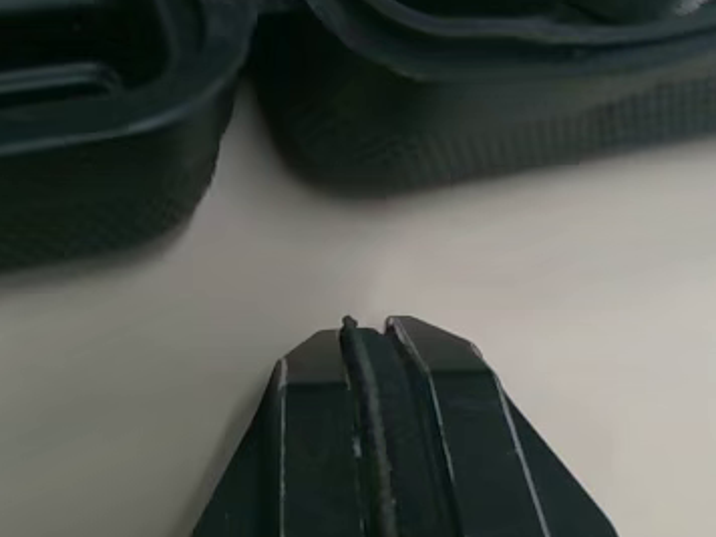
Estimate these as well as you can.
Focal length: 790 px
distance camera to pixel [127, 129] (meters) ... 0.08
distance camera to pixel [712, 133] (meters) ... 0.13
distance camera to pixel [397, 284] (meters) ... 0.11
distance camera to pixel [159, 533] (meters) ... 0.09
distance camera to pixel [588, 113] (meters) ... 0.11
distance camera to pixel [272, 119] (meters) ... 0.12
